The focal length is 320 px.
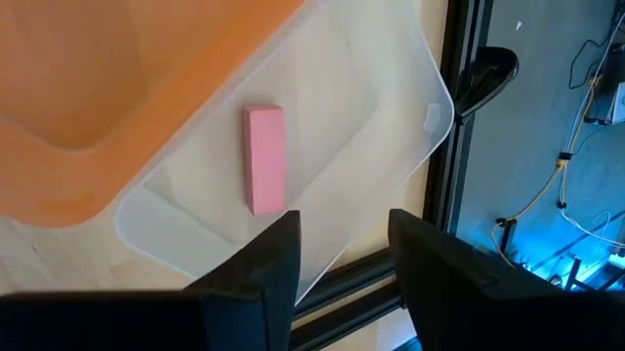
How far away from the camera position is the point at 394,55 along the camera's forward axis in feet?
0.85

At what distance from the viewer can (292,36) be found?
0.21 metres

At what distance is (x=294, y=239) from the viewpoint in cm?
8.7

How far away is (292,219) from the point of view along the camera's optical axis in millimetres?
95

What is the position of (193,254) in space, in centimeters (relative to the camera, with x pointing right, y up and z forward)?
(-6.6, -4.4, 17.5)

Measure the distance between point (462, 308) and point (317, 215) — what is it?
0.703 ft

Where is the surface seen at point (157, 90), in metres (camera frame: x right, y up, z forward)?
(-0.090, 0.049, 0.183)

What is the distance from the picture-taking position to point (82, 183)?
152 millimetres

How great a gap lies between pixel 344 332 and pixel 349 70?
259mm

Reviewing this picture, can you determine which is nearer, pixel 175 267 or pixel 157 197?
pixel 175 267

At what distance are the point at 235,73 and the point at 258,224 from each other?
0.459 ft

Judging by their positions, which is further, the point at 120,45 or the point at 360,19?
the point at 360,19

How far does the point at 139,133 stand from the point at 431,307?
0.17m

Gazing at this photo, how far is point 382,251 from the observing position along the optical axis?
335mm

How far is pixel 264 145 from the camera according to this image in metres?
0.21

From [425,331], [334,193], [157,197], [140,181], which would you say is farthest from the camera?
[334,193]

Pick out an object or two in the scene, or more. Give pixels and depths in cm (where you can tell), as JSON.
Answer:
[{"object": "clear tray", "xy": [322, 146]}, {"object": "pink block", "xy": [265, 158], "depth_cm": 21.6}]

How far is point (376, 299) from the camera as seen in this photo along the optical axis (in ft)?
1.13
